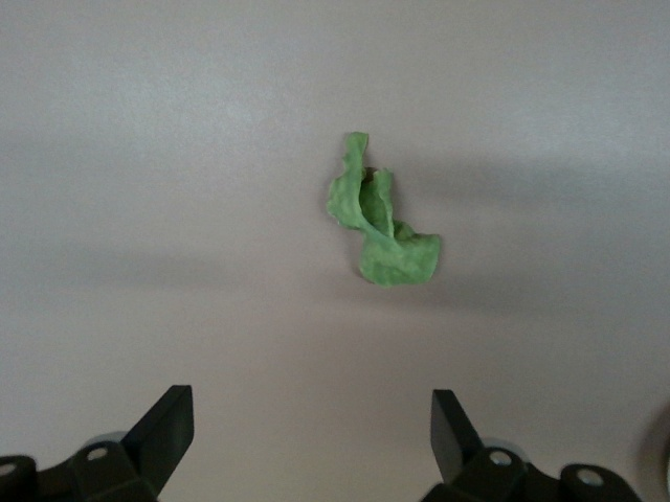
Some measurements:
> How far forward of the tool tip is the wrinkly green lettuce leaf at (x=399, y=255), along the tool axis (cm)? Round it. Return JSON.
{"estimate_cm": 15}
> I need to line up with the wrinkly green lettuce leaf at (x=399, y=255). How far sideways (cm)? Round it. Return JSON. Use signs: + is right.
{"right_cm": 6}
